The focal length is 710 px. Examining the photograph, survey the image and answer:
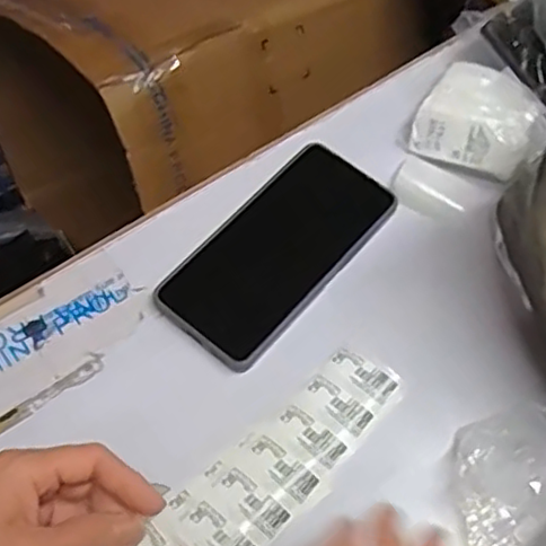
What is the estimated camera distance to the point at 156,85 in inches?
27.83

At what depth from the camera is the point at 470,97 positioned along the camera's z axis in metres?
0.503

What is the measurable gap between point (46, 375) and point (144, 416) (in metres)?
0.063

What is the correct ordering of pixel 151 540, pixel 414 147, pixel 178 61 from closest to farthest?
pixel 151 540 → pixel 414 147 → pixel 178 61

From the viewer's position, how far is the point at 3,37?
994 mm

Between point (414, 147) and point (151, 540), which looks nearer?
point (151, 540)

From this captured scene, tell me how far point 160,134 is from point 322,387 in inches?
15.41

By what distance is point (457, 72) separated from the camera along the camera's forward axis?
515 mm

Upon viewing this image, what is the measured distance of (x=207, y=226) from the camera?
470 millimetres

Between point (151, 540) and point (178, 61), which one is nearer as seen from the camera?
point (151, 540)

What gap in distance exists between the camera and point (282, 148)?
0.511 m

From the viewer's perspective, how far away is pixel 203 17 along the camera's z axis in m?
0.755

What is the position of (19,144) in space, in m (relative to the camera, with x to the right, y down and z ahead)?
(-0.382, -0.191, 1.102)

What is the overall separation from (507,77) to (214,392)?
0.302 meters

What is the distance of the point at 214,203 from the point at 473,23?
251 mm

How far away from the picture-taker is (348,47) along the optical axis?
0.826 m

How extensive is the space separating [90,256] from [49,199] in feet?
2.455

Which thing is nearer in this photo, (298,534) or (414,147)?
(298,534)

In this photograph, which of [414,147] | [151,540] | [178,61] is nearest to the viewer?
[151,540]

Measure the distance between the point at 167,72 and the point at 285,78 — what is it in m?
0.145

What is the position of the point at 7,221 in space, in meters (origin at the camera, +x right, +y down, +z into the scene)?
(-0.340, -0.064, 0.928)

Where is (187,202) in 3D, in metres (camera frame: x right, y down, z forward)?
(-0.057, -0.047, 0.487)

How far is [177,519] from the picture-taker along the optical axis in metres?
0.382
